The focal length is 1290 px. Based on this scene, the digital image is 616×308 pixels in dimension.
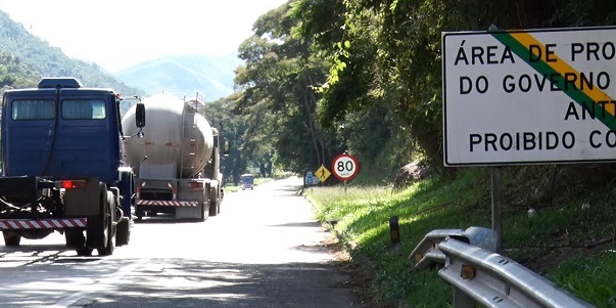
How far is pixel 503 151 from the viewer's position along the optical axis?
8.61 m

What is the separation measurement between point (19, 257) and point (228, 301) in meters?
8.34

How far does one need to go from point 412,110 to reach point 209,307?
1244 centimetres

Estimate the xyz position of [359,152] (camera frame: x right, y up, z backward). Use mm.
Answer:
(3039, 58, -77272)

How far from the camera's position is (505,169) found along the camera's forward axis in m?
23.0

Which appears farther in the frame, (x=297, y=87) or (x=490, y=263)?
(x=297, y=87)

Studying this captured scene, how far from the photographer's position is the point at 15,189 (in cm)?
1995

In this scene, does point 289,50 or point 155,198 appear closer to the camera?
point 155,198

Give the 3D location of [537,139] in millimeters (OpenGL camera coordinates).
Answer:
(1518, 94, -8640)

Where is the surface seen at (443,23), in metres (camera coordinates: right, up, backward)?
(1.85, 1.79, -17.83)

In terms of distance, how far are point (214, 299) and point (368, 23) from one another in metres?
10.1

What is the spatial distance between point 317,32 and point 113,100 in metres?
6.37

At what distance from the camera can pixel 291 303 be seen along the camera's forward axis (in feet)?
43.6

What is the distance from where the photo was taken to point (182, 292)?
46.7 feet

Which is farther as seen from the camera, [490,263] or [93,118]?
[93,118]

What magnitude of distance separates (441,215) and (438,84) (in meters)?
2.16

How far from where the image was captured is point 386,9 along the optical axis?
2046 centimetres

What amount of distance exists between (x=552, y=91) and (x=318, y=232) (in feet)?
75.3

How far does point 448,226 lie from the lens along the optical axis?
1805 centimetres

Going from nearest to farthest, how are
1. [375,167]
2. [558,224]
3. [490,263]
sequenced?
[490,263], [558,224], [375,167]

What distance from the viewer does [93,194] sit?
20309 millimetres

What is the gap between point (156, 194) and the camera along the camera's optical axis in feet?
130

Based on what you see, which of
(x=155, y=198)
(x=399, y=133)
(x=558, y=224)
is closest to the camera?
(x=558, y=224)
